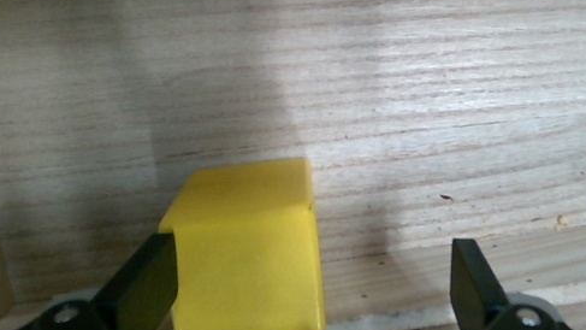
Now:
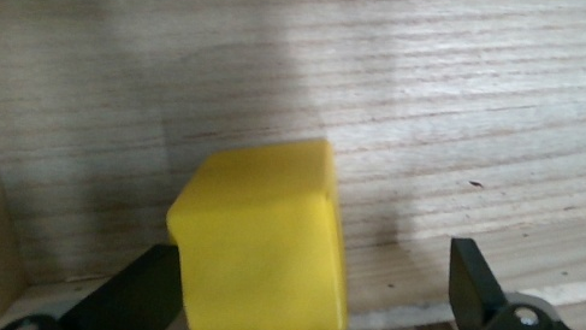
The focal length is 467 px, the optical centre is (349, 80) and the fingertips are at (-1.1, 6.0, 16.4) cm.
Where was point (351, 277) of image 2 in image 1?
[326, 288]
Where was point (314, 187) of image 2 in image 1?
[297, 199]
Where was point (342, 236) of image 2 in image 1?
[319, 249]
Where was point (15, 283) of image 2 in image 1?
[5, 300]
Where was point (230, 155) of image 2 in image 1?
[212, 173]
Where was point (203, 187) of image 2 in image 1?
[192, 201]
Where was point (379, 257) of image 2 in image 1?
[353, 269]
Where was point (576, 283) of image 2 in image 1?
[540, 290]
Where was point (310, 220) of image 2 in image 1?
[293, 231]
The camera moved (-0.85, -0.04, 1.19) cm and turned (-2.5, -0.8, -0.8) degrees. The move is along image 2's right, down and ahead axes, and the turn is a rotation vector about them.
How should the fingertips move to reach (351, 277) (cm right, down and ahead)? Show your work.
Match in image 1: (326, 288)
Lens distortion: small
With the camera's turn undone = (326, 288) rotated by (2.5, 0.8, 0.8) degrees = (330, 264)
Shift in x = 330 - 351 = -21 px
Pixels from centre = 330 - 349 = -19 px
Depth = (focal length · move right - pixels from centre · move ahead) / shift = (467 · (-0.85) - (-19) · 1.19) / (-21) = (-396.95 - (-22.61)) / (-21) = -374.34 / (-21) = 17.8 cm
Right of the camera = (x - centre x) · depth / focal length = (351 - 349) · 17.8 / 467 = 0.1 cm
Down from the camera = (y - centre y) · depth / focal length = (277 - 80) · 17.8 / 467 = 7.5 cm
Offset = (right, down, depth) - fingertips = (0.1, 7.5, 17.8) - (-1.1, 6.0, 16.4) = (1.2, 1.5, 1.4) cm
Would the fingertips close on that exact spot? maybe
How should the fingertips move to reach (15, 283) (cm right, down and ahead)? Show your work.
Match in image 1: (5, 300)
Lens distortion: small
With the camera's turn undone = (5, 300) rotated by (2.5, 0.8, 0.8) degrees = (19, 269)
Shift in y = 269 - 283 = -14 px
Pixels from centre = 269 - 80 = 189 px
Depth = (focal length · move down - pixels from centre · move ahead) / shift = (467 · (-0.04) - 189 · 1.19) / (-14) = (-18.68 - 224.91) / (-14) = -243.59 / (-14) = 17.4 cm
Right of the camera ≈ -12.6 cm
Down from the camera ≈ 7.7 cm
Offset = (right, down, depth) - fingertips = (-12.6, 7.7, 17.4) - (-1.1, 6.0, 16.4) = (-11.5, 1.7, 1.0) cm
Would the fingertips close on that exact spot? no
